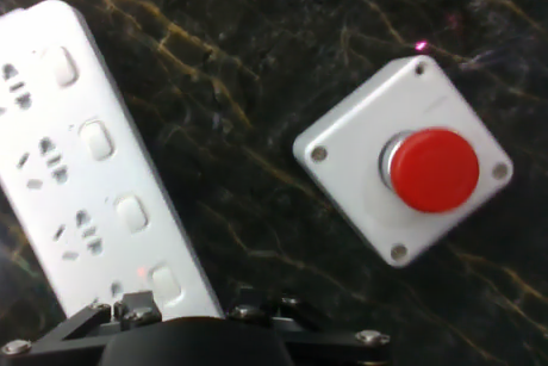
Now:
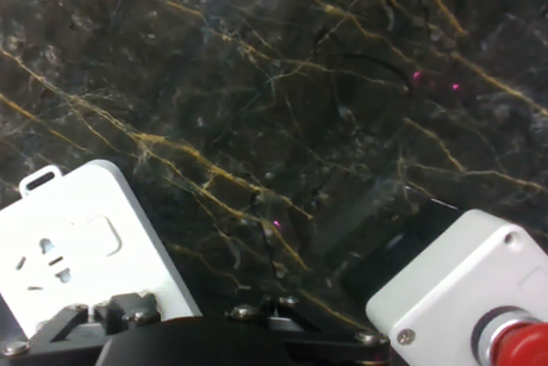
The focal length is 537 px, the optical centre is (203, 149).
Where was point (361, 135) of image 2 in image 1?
[310, 3]
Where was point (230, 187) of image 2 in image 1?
[185, 45]
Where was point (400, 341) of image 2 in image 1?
[313, 159]
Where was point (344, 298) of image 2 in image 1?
[283, 155]
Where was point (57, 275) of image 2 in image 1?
[18, 100]
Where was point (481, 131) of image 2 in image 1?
[422, 7]
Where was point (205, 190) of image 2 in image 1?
[162, 45]
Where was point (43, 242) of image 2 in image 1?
[7, 68]
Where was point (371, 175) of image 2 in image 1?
[315, 42]
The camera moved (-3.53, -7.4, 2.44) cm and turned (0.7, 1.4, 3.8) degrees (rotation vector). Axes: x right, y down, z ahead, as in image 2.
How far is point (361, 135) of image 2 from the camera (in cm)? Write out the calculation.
In image 1: (310, 3)
Lens distortion: small
Without the rotation = (310, 3) rotated by (-0.7, -1.4, -3.8) degrees = (287, 4)
Parallax in y = 4 - 135 = -131 px
Pixels from centre = 4 - 149 = -145 px
Depth = (focal length × move down - pixels from centre × move ahead) / parallax = (537 × (-7.4) - (-145) × 2.44) / (-131) = (-3973.8 - (-353.8)) / (-131) = -3620 / (-131) = 27.6 cm
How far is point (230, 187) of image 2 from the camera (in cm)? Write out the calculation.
In image 1: (185, 45)
Lens distortion: small
Without the rotation = (185, 45) rotated by (-0.7, -1.4, -3.8) degrees = (165, 54)
Parallax in y = 54 - 187 = -133 px
Pixels from centre = 54 - 149 = -95 px
Depth = (focal length × move down - pixels from centre × move ahead) / parallax = (537 × (-7.4) - (-95) × 2.44) / (-133) = (-3973.8 - (-231.8)) / (-133) = -3742 / (-133) = 28.1 cm
